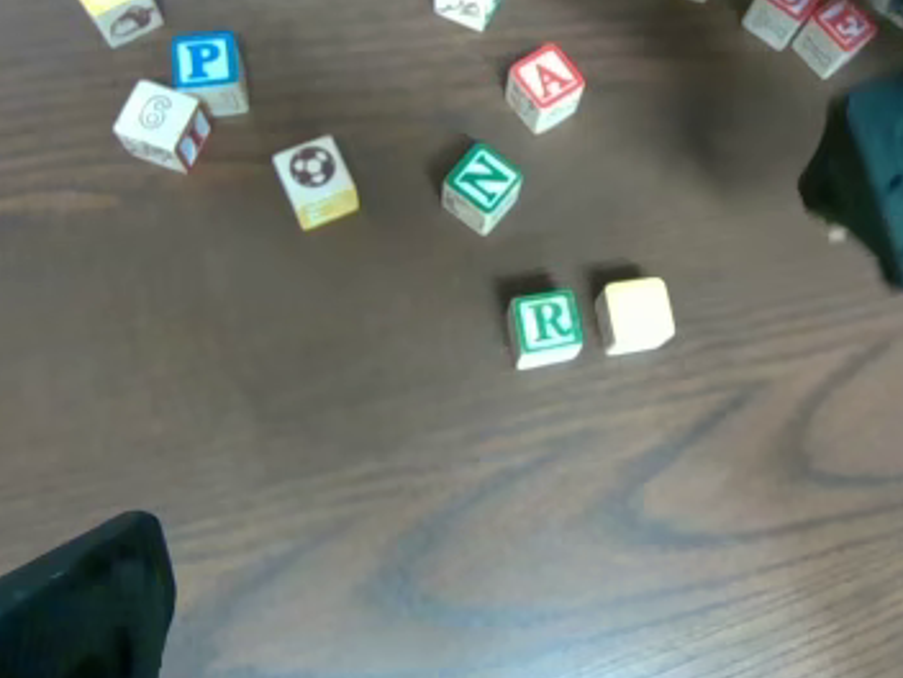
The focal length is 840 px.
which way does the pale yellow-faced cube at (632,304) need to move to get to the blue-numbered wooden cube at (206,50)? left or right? Left.
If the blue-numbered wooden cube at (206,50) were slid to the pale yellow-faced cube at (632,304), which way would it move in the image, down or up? Down.
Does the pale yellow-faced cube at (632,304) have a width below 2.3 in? Yes.
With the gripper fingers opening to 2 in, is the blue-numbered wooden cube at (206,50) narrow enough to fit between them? Yes.
